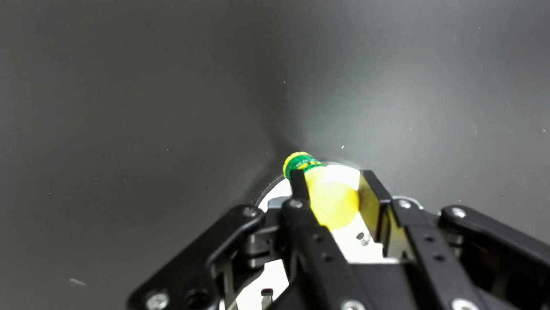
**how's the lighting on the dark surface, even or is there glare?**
Uneven, soft glare on the right

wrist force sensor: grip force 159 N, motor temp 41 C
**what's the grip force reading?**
159 N

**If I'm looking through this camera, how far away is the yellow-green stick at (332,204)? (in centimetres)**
16.2 cm

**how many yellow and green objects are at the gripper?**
There is one yellow and green object at the gripper.

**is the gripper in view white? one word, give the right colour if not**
Black

